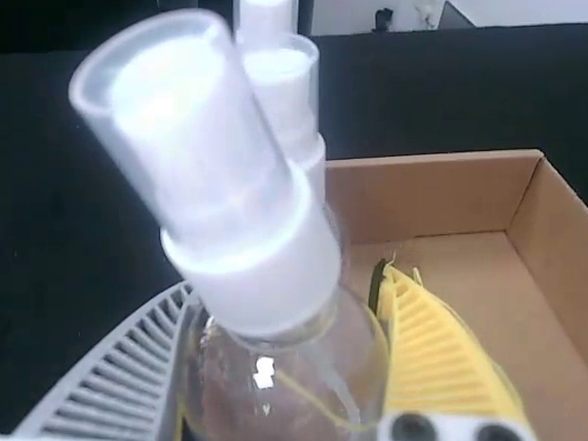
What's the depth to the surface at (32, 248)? 9.8 inches
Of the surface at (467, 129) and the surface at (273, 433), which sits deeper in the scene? the surface at (467, 129)
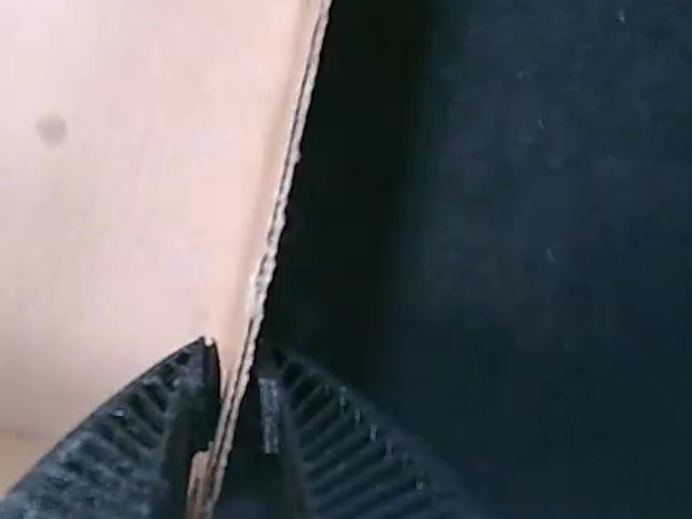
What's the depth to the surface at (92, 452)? 3.9 inches
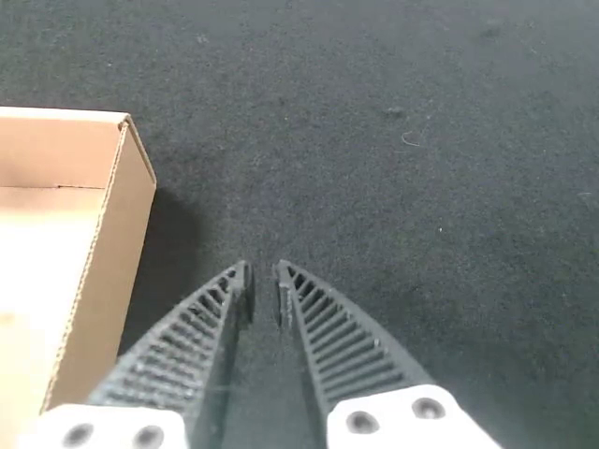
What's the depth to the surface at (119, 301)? 6.8 inches
